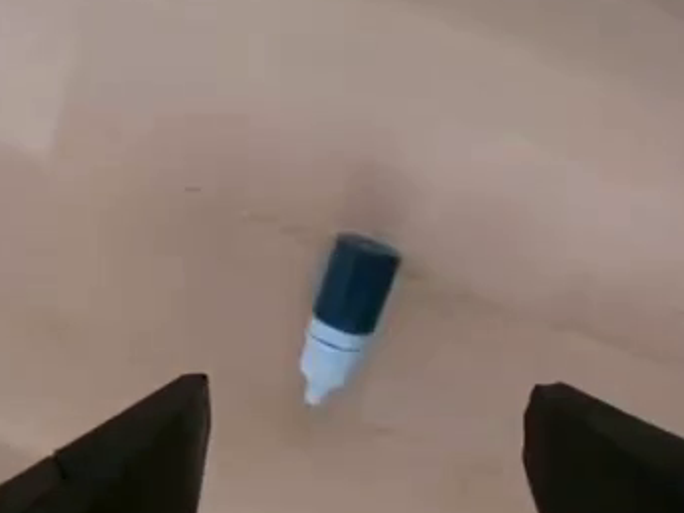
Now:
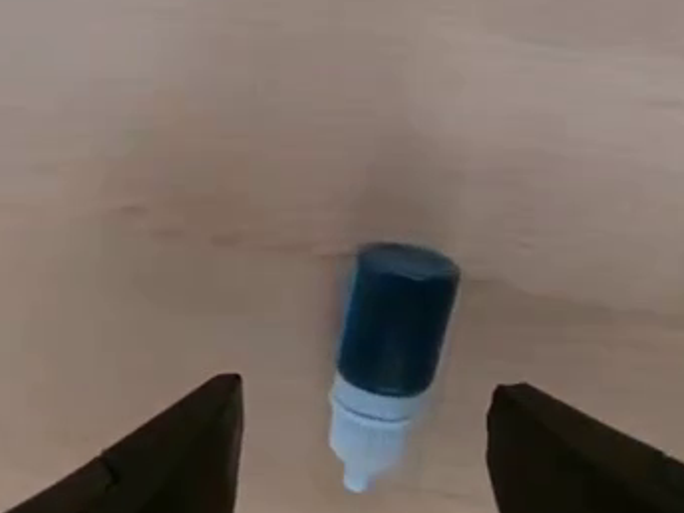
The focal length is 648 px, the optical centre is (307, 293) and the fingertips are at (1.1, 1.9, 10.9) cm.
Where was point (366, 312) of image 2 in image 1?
[338, 275]
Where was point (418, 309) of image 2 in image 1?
[370, 275]
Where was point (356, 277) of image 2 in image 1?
[333, 252]
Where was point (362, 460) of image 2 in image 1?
[322, 379]
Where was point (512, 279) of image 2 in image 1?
[437, 272]
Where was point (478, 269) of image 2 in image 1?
[415, 264]
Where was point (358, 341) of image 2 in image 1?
[330, 293]
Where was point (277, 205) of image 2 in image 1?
[287, 199]
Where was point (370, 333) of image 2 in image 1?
[336, 287]
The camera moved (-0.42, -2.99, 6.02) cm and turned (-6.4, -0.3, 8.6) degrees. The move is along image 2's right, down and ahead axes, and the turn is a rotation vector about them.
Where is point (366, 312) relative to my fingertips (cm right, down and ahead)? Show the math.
Match in image 1: (338, 275)
Lens distortion: small
Without the rotation = (338, 275) rotated by (6.4, 0.3, -8.6) degrees = (333, 198)
Parallax in y = 198 - 312 = -114 px
Pixels from centre = 198 - 293 = -95 px
Depth = (focal length × move down - pixels from centre × move ahead) / parallax = (648 × (-2.99) - (-95) × 6.02) / (-114) = (-1937.52 - (-571.9)) / (-114) = -1365.62 / (-114) = 12.0 cm
Right of the camera = (x - centre x) × depth / focal length = (366 - 307) × 12.0 / 648 = 1.1 cm
Down from the camera = (y - centre y) × depth / focal length = (312 - 293) × 12.0 / 648 = 0.4 cm
From the fingertips = (right, down, depth) - fingertips = (1.1, 0.4, 12.0) - (1.1, 1.9, 10.9) = (0.0, -1.5, 1.1) cm
Between the fingers? no
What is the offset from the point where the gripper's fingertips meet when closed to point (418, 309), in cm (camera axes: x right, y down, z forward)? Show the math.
Match in image 1: (370, 275)
Lens distortion: small
Without the rotation = (370, 275) rotated by (6.4, 0.3, -8.6) degrees = (365, 193)
Parallax in y = 193 - 309 = -116 px
Pixels from centre = 193 - 293 = -100 px
Depth = (focal length × move down - pixels from centre × move ahead) / parallax = (648 × (-2.99) - (-100) × 6.02) / (-116) = (-1937.52 - (-602)) / (-116) = -1335.52 / (-116) = 11.5 cm
Right of the camera = (x - centre x) × depth / focal length = (418 - 307) × 11.5 / 648 = 2.0 cm
Down from the camera = (y - centre y) × depth / focal length = (309 - 293) × 11.5 / 648 = 0.3 cm
From the fingertips = (right, down, depth) - fingertips = (2.0, 0.3, 11.5) - (1.1, 1.9, 10.9) = (0.9, -1.6, 0.6) cm
Between the fingers? maybe
